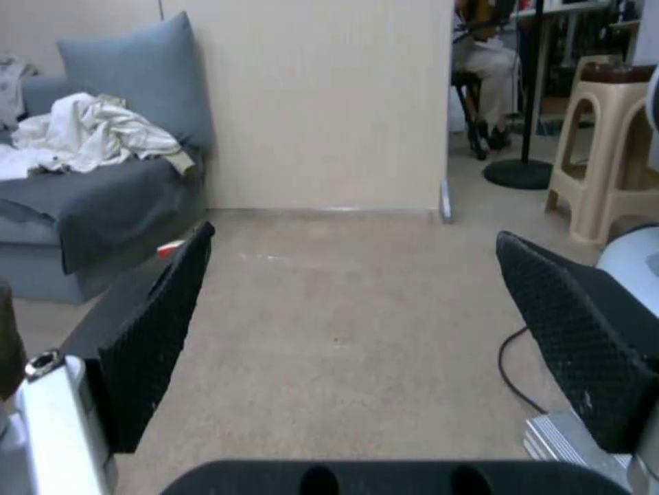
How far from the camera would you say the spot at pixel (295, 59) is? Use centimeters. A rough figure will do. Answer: 142 cm
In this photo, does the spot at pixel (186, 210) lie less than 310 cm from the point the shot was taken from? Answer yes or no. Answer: yes
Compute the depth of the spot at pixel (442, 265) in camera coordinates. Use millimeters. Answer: 1100 mm
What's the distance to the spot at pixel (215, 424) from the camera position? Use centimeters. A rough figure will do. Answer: 67 cm
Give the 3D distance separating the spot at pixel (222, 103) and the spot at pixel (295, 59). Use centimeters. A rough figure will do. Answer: 38 cm
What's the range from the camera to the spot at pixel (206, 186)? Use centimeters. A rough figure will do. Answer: 169 cm
